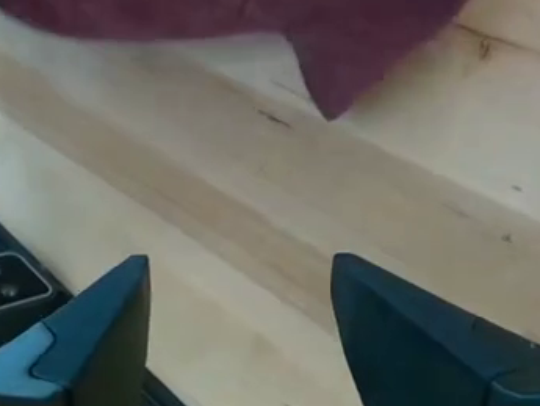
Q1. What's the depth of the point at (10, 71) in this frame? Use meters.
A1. 0.299 meters

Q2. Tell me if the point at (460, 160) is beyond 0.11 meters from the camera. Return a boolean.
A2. True

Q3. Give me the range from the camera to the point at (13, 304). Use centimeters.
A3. 24.3 centimeters

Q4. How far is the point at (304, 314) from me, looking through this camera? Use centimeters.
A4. 20.4 centimeters

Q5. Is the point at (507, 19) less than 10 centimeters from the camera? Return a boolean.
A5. False

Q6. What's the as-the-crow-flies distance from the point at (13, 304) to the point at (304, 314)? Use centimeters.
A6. 14.7 centimeters

